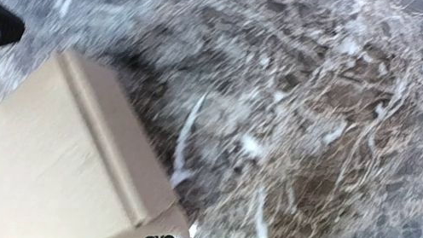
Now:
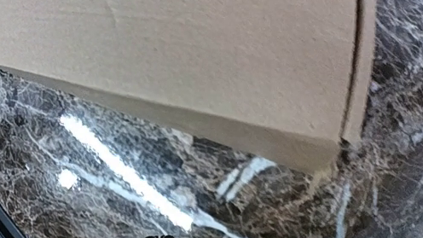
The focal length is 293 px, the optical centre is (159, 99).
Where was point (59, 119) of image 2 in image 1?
hidden
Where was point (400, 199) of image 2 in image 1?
[320, 194]
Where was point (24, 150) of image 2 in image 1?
hidden
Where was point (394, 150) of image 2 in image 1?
[307, 150]
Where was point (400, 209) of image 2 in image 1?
[322, 204]
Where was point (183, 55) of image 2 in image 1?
[83, 103]
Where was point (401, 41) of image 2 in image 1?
[306, 46]
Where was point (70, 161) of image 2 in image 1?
hidden
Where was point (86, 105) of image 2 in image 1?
hidden
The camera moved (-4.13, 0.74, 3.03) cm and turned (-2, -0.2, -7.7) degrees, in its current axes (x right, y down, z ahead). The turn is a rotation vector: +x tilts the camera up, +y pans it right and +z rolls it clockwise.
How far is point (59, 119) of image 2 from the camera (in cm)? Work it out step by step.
Match in image 1: hidden, so can't triangulate
Depth by eye: about 17.2 cm
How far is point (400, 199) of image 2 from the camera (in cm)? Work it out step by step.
Match in image 1: (320, 194)
Lens distortion: too large to triangulate
Depth by eye: about 10.6 cm
